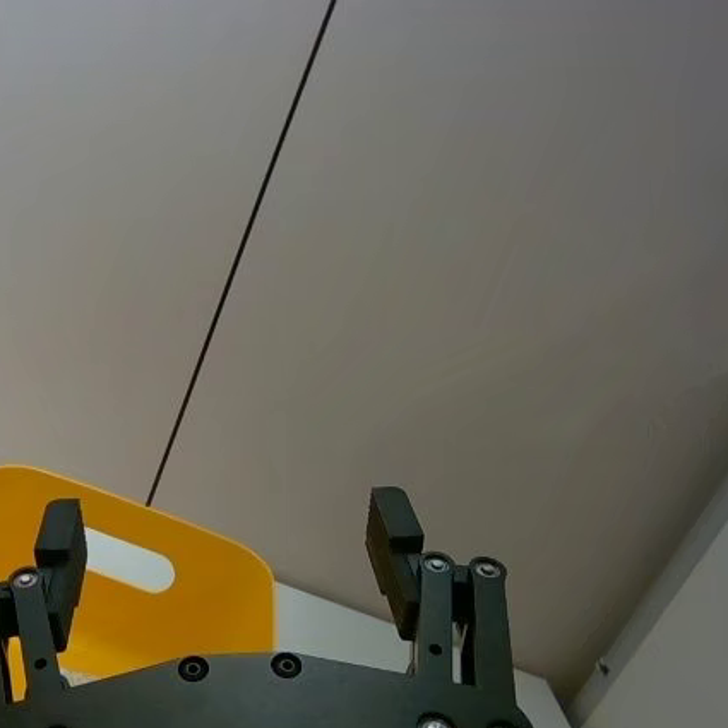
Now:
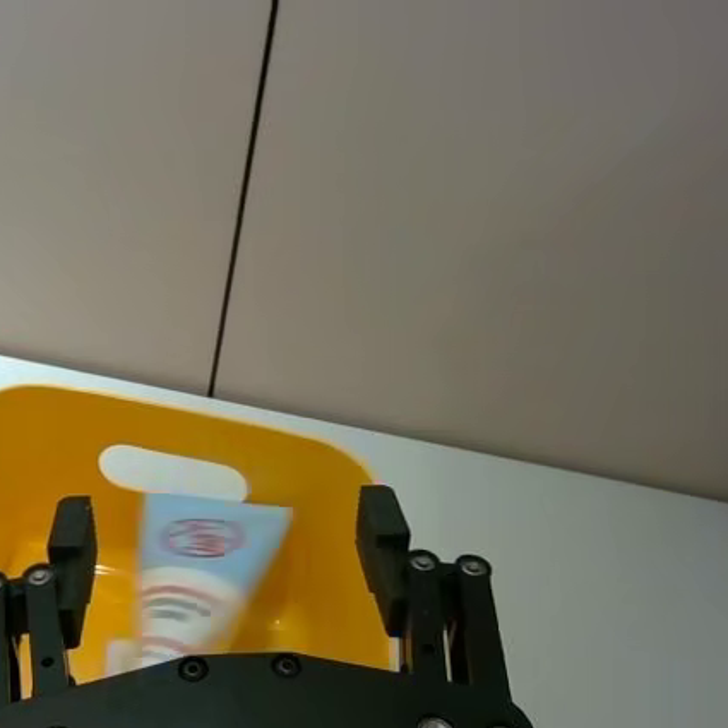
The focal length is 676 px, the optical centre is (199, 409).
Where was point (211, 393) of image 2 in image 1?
hidden
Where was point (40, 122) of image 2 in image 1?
[62, 295]
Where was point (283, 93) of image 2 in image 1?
[240, 311]
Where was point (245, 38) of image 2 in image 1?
[221, 272]
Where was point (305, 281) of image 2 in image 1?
[233, 447]
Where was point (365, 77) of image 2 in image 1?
[296, 313]
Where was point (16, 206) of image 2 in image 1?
[24, 350]
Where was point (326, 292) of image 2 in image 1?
[247, 458]
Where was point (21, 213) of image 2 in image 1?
[26, 356]
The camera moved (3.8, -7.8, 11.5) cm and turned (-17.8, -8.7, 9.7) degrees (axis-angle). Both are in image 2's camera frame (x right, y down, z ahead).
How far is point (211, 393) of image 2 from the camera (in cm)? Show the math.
Same point in image 1: hidden, so can't triangulate
Estimated depth ~ 55.6 cm
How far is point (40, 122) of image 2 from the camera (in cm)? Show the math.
Same point in image 1: (62, 295)
Lens distortion: small
Corrected for the turn = (62, 295) rotated by (17.8, 8.7, -9.7) degrees = (121, 84)
Parallax in x = 121 - 40 = 81 px
Pixels from centre = 121 - 199 = -78 px
Depth = (focal length * move right - pixels from centre * move ahead) / parallax = (676 * 3.8 - (-78) * 11.5) / 81 = (2568.8 - (-897)) / 81 = 3465.8 / 81 = 42.8 cm
